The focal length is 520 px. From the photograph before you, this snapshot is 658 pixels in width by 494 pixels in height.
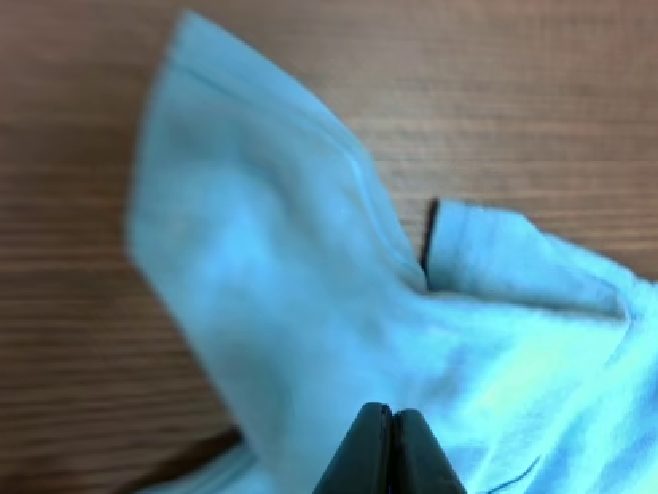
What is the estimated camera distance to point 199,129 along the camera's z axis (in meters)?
0.162

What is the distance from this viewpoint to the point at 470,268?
0.579ft

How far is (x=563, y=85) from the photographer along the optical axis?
17.6 cm

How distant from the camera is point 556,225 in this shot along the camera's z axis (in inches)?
7.10

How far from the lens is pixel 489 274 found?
17.7 cm

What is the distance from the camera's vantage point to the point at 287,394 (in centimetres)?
17.1

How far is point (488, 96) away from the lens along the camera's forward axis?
17.2 centimetres

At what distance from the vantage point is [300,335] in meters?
0.169

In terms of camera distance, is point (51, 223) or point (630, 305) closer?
point (51, 223)

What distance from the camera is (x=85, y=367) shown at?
0.165m

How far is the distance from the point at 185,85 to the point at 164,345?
0.260 ft

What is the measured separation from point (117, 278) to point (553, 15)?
169 mm

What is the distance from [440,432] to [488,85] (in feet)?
0.398

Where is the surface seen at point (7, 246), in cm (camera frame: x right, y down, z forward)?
(-9.1, 0.0, 15.9)

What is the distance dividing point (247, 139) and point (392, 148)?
46mm

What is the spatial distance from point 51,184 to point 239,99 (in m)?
0.059

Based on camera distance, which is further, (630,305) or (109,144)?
(630,305)

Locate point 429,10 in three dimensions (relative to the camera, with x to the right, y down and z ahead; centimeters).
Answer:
(3.3, -7.8, 16.7)

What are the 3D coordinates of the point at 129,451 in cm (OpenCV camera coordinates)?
(-6.1, 6.4, 16.9)

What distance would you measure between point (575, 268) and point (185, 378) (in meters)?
0.140
